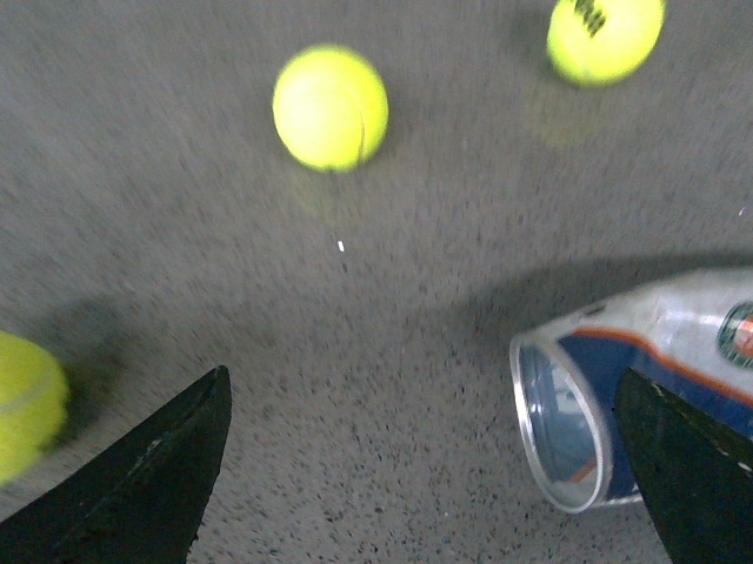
(1) How far do the arm's fingertips sit from the can @ column 680, row 329?
Solution: about 6.2 in
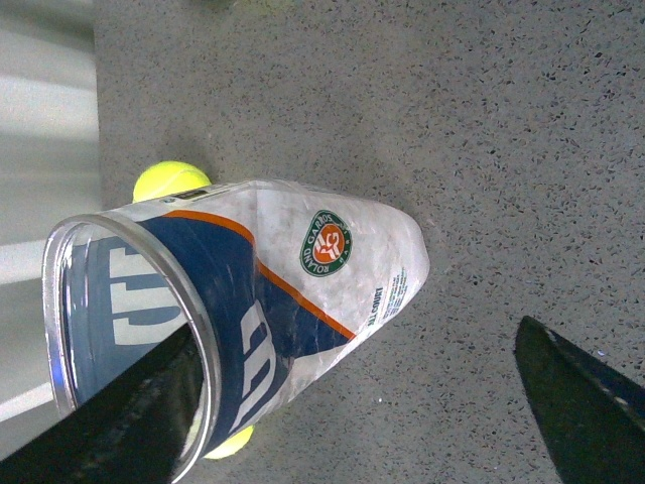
(2) How far do the arm's fingertips sit from the can @ column 283, row 272?
Solution: about 1.8 in
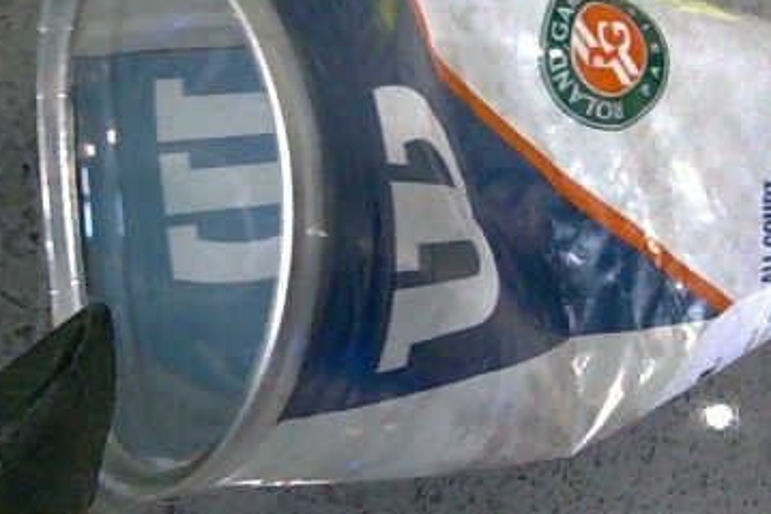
(3) How far do the arm's fingertips sit from the can @ column 391, row 194?
Solution: about 0.9 in
